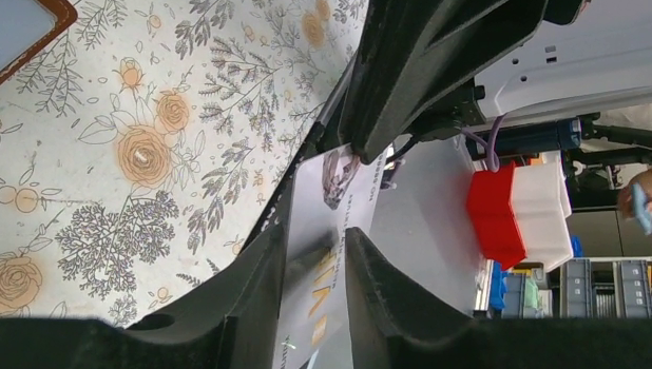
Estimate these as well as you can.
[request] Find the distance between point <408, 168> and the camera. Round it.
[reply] Along the camera's viewing axis, point <408, 168> is 65 cm out.
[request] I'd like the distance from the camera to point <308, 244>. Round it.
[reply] Seen from the camera, point <308, 244> lies at a depth of 14 cm.
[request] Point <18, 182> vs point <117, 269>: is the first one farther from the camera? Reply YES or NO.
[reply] NO.
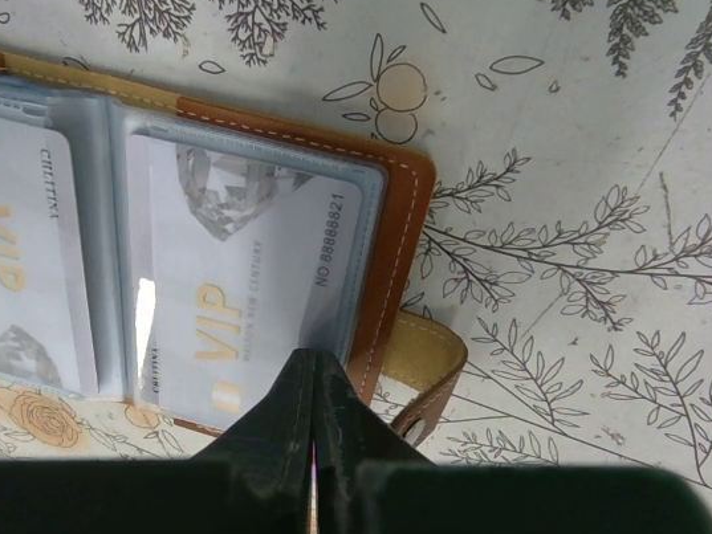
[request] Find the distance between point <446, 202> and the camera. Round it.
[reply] Along the camera's viewing axis, point <446, 202> is 13 cm out.
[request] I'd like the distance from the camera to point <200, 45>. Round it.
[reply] Seen from the camera, point <200, 45> lies at a depth of 12 cm.
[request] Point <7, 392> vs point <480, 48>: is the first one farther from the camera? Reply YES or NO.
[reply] YES.
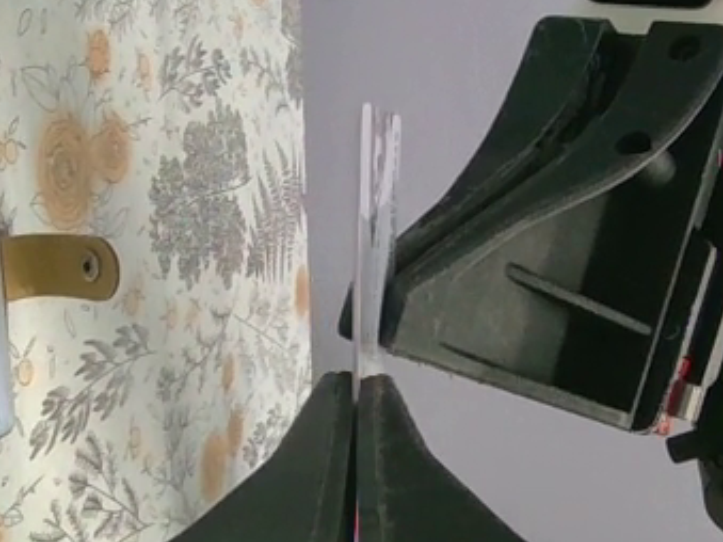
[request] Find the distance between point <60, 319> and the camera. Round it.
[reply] Along the camera's viewing axis, point <60, 319> is 34 cm out.
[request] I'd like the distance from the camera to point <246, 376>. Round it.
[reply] Seen from the camera, point <246, 376> lies at a depth of 56 cm.
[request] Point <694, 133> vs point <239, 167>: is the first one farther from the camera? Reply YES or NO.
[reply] NO.
